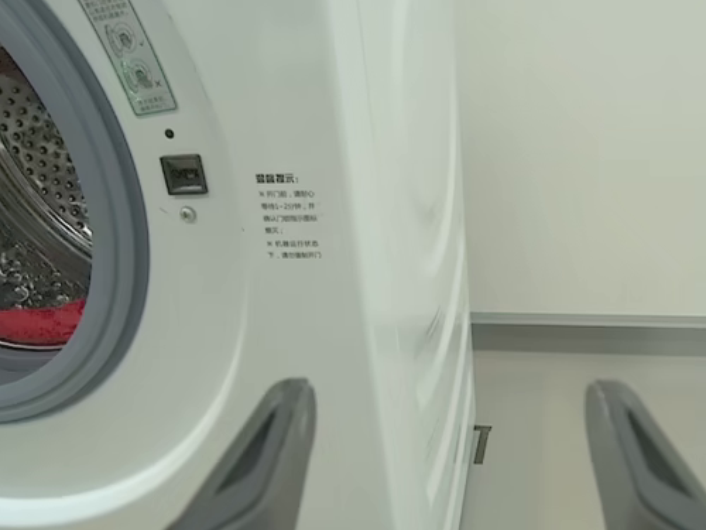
Query: What's the range from the camera to the spot at (571,495)? Round it.
Result: 72 cm or so.
Query: I need to know which of the spot at (667,91) and the spot at (130,293) is farther from the camera.
Result: That would be the spot at (667,91).
Query: Estimate the distance between the camera and the spot at (660,12). Round it.
Result: Approximately 79 cm.
Query: Check whether the distance from the camera to the spot at (688,431) exceeds 170 cm. (Y/N)
Result: N
Query: Camera-to-spot at (562,154) range? Round it.
Result: 86 cm or so.
Query: What distance separates the spot at (571,495) from the spot at (688,431)? Round it.
Result: Just about 18 cm.
Query: Tell me how far it is between the spot at (667,91) and the spot at (359,157). Round it.
Result: Around 60 cm, point to point.
